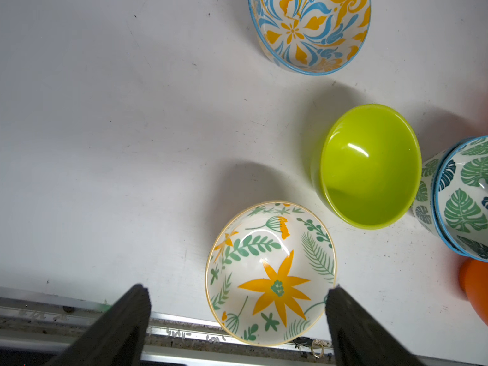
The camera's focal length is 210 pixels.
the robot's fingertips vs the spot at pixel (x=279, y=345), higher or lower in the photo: Higher
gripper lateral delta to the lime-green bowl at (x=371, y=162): 14.7 centimetres right
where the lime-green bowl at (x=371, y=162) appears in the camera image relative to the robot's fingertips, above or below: Above
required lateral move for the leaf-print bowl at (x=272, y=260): Right
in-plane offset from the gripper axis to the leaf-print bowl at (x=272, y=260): 3.4 centimetres right, 9.3 centimetres down
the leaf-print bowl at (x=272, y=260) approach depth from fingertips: 10.5 centimetres
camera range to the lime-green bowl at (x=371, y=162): 23.9 centimetres
